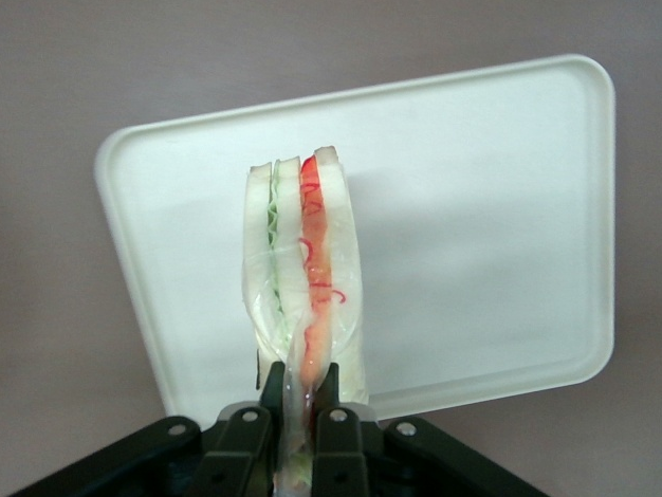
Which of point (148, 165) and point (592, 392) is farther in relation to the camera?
point (592, 392)

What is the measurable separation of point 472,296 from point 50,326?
34.1 cm

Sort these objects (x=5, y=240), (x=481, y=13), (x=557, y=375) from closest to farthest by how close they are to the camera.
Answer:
(x=481, y=13) < (x=5, y=240) < (x=557, y=375)

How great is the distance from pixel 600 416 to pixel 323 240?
35.1 cm

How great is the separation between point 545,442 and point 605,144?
0.27 m

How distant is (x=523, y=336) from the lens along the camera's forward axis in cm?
34.6

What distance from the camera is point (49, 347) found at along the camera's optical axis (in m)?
0.33

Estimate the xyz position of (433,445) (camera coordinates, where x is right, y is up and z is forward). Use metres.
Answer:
(0.026, -0.049, 0.101)

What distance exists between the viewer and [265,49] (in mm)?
291

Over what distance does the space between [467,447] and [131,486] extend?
80 millimetres

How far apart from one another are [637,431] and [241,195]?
0.41 metres

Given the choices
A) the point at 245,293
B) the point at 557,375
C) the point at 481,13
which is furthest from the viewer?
the point at 557,375

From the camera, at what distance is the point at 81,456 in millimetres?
354

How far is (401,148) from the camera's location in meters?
0.31

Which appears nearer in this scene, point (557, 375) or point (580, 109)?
point (580, 109)

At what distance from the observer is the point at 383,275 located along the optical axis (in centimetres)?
32.8

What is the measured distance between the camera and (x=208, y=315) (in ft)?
1.08

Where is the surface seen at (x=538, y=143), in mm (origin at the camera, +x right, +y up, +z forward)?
(159, 81, 311)

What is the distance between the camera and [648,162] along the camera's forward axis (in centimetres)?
31.9

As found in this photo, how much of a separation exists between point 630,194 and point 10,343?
20.14 inches

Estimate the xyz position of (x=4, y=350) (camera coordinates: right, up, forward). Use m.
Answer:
(-0.262, -0.082, 0.331)

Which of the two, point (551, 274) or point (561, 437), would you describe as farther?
point (561, 437)

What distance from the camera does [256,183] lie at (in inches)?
8.18
